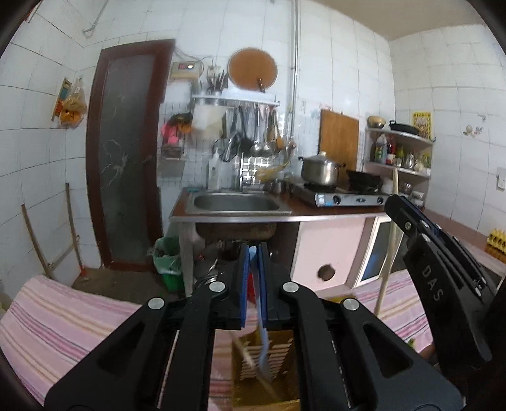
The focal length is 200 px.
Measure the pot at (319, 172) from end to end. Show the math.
Actual span ~ 22.8 cm
Edge pixels: (301, 166), (338, 172)
Span in the image = sqrt((338 - 301)**2 + (172 - 166)**2) = 37 px
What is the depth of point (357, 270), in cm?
121.1
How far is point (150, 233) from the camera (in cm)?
134.6
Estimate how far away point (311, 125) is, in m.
1.405
